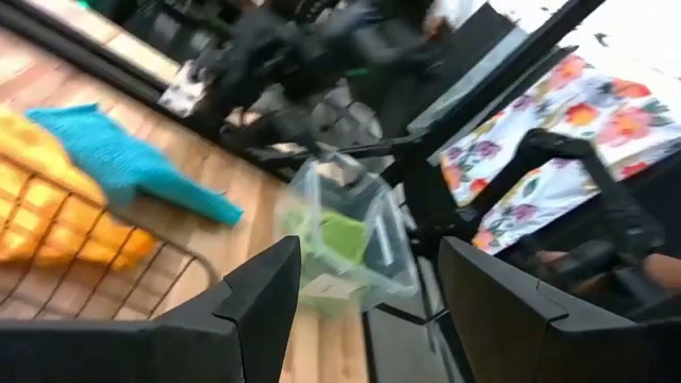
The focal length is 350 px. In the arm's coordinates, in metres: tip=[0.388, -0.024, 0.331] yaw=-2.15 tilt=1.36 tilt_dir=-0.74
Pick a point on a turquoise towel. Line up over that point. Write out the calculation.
Turquoise towel: pixel (131, 169)
Going straight down, the gripper lands: below the picture
Offset right in the picture ≈ -0.131 m
Offset up in the picture ≈ 0.286 m
Picture right, in the arm's axes = (cos(yaw), sin(yaw)) = (cos(-2.15), sin(-2.15)) = (-0.547, -0.837)
Picture up, in the arm's axes = (-sin(yaw), cos(yaw)) = (0.837, -0.547)
Move = offset right × picture right + offset up × picture up = -0.131 × (-0.547, -0.837) + 0.286 × (0.837, -0.547) = (0.311, -0.047) m
New position = tip + move = (0.388, -0.024) + (0.311, -0.047) = (0.699, -0.071) m
Length of the move = √(0.311² + (-0.047)²) = 0.315 m
Lined up before the move (within 0.02 m)? 0.315 ≥ 0.02, so no
